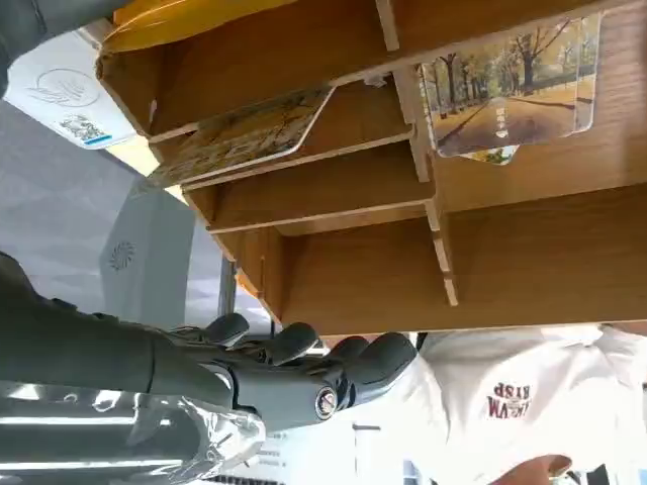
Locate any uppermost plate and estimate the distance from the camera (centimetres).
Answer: I can't tell, because I don't see any uppermost plate.
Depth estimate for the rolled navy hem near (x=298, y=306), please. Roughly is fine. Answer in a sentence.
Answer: No rolled navy hem in view, so I can't say.
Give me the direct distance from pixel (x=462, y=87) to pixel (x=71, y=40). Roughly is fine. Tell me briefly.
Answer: 17 cm or so.
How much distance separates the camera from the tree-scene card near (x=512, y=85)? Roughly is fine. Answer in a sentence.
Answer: It's roughly 18 cm from the lens.
